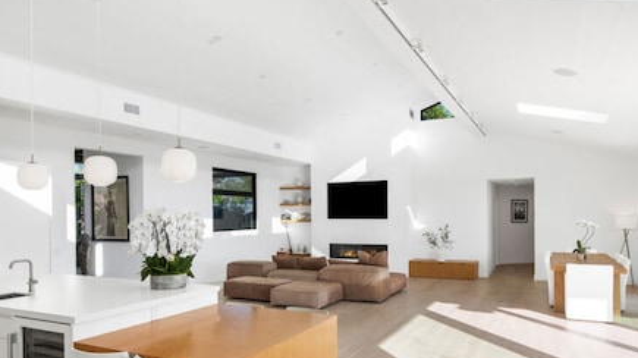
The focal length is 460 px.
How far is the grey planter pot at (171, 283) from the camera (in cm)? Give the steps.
Opposite edges: (149, 283), (187, 281)
True span ≈ 27.2 cm
Span in the image = √((187 - 149)² + (283 - 281)²) = 38 px
Distance from the camera = focal length × true span / span in the image = 460 × 27.2 / 38 = 329.3 cm
